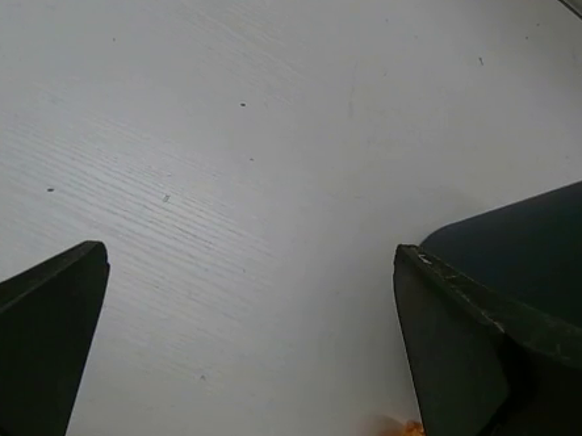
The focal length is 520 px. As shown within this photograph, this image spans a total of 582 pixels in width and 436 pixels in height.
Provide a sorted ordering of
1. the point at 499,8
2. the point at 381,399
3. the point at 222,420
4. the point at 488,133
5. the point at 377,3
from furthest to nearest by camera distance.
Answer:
the point at 499,8, the point at 488,133, the point at 377,3, the point at 381,399, the point at 222,420

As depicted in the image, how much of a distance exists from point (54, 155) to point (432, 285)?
0.283 m

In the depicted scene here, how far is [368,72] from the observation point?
0.468 metres

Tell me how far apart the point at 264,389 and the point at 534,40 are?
50.6 cm

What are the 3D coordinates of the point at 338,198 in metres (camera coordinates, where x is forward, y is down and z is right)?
(0.424, -0.016, 0.038)

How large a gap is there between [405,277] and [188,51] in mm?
304

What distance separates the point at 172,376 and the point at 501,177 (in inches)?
14.70

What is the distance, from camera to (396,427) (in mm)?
408

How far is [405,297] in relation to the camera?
0.140m

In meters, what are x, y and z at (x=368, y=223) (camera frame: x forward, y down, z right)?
(0.434, 0.005, 0.064)

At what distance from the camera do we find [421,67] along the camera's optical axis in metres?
0.502

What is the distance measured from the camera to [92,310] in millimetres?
140

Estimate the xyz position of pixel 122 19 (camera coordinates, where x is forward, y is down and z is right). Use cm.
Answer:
(36.4, -14.5, -12.3)

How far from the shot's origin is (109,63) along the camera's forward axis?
0.353 m

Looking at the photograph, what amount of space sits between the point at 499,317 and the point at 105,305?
280 millimetres

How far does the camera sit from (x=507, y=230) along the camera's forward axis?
35.1cm

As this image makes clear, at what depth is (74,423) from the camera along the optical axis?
0.302 meters

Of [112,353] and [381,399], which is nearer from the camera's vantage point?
[112,353]

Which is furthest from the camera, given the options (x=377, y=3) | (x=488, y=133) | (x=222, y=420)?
(x=488, y=133)

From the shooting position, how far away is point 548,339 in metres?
0.082

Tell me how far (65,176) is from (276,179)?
0.506 feet

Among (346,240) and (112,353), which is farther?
(346,240)

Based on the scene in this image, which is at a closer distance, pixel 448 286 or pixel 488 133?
pixel 448 286
